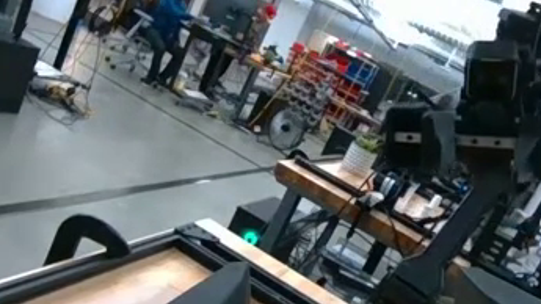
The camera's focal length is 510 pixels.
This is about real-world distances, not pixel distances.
Between the spot at pixel <83, 61> and the spot at pixel <350, 50>, the distance is 2.68 metres.
The spot at pixel <350, 50> appears at a camera distance of 5.22 metres.
Of the pair the spot at pixel <532, 162> and the spot at pixel <47, 11>, the one farther out is the spot at pixel <47, 11>.
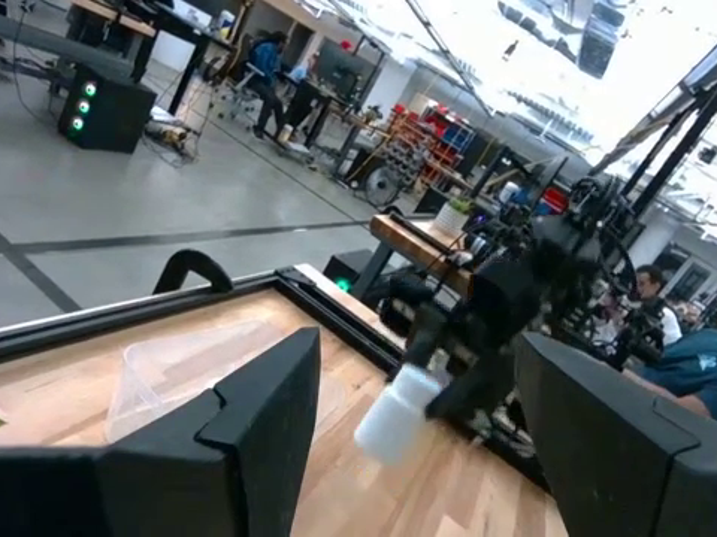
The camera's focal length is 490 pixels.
Between the spot at pixel <653, 485> and the spot at pixel <306, 500>, the distance is 0.48 metres.
The spot at pixel <306, 500> appears at a camera distance of 0.48 metres.
Of the pair the spot at pixel <157, 225> and the spot at pixel <289, 169>, the one farther out is the spot at pixel <289, 169>.
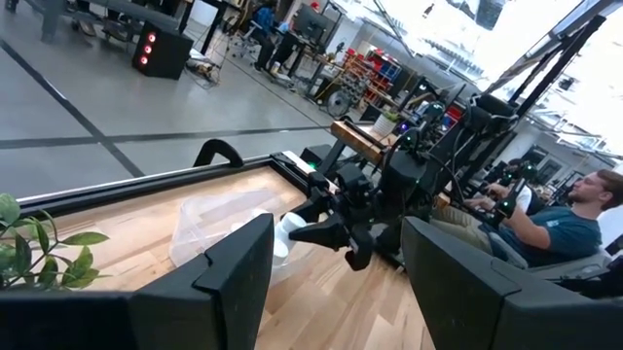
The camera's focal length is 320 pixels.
Between the spot at pixel <524, 43> and the spot at pixel <209, 251>, the distance is 5.43 metres.
The spot at pixel <152, 240> appears at a camera distance of 0.44 metres.
Of the pair the spot at pixel <524, 43> and the spot at pixel <209, 251>, the one farther out is the spot at pixel <524, 43>.
